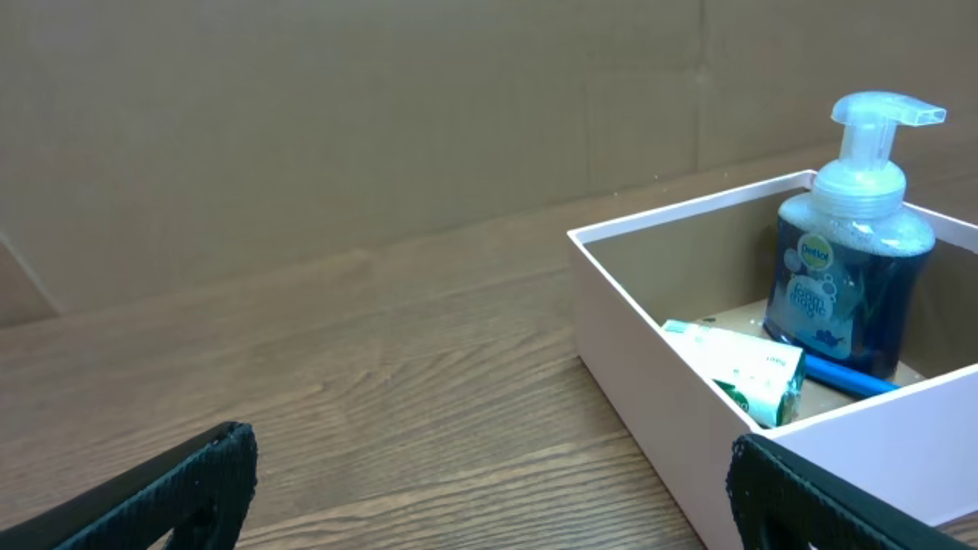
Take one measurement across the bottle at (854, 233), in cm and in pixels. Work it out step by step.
Actual size ≈ 15.6 cm
Edges: (816, 354), (898, 95)
Size in the image = √((898 - 816)² + (354 - 95)²) = 272 px
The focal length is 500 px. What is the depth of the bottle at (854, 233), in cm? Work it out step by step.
Distance = focal length × actual size / size in the image = 500 × 15.6 / 272 = 28.7 cm
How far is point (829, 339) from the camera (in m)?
0.305
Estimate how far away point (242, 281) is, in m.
0.591
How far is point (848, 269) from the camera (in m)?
0.280
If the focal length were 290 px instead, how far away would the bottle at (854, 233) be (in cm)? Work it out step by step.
Distance = focal length × actual size / size in the image = 290 × 15.6 / 272 = 16.6 cm
